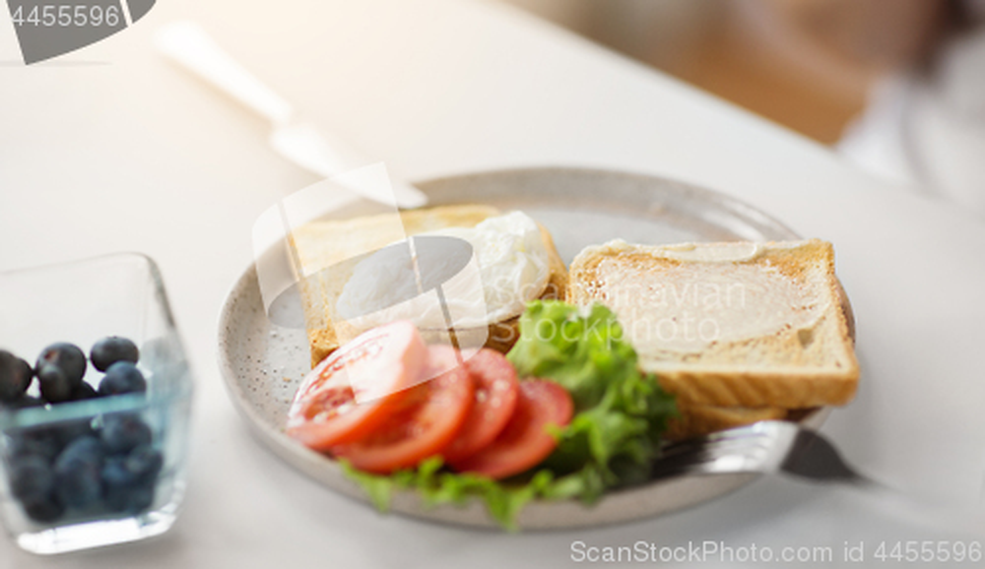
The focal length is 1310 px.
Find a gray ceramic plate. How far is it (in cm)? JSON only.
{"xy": [574, 227], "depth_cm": 61.5}
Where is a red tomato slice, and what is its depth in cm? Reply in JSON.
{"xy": [418, 420], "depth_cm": 43.6}
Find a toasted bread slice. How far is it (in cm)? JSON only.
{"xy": [727, 319], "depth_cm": 50.2}
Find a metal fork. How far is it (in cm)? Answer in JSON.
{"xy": [759, 455], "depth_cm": 43.2}
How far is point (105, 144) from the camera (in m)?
0.730
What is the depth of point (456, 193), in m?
0.633
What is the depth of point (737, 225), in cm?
59.5
